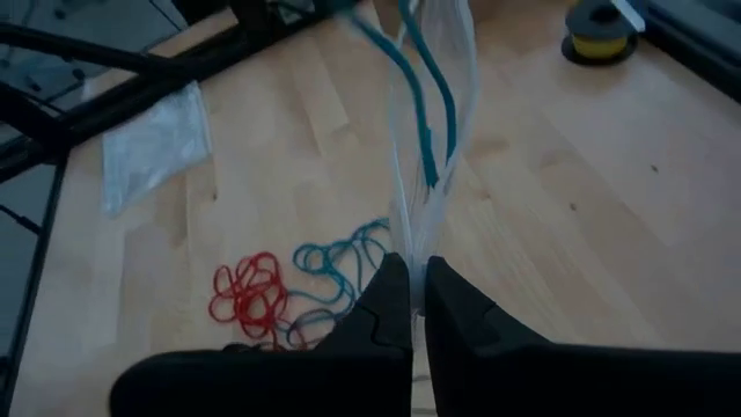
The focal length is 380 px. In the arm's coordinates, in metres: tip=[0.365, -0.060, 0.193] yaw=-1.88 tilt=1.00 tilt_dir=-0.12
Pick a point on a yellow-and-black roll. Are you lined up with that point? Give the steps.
Yellow-and-black roll: at (600, 42)
Spot straight below the gripper: (468, 390)
Gap right in the image ≈ 0.165 m
Gap up in the image ≈ 0.284 m
Image right, in the arm's axes = (cos(yaw), sin(yaw)) = (cos(-1.88), sin(-1.88)) = (-0.304, -0.953)
Image up, in the arm's axes = (-sin(yaw), cos(yaw)) = (0.953, -0.304)
Move = gap right · image right + gap up · image up = 0.165 · (-0.304, -0.953) + 0.284 · (0.953, -0.304) = (0.220, -0.244) m
Target = tip + move = (0.365, -0.060) + (0.220, -0.244) = (0.585, -0.304) m
Length of the move = √(0.220² + (-0.244)²) = 0.329 m
Lined up (within 0.02 m)? 0.329 ≥ 0.02, so no
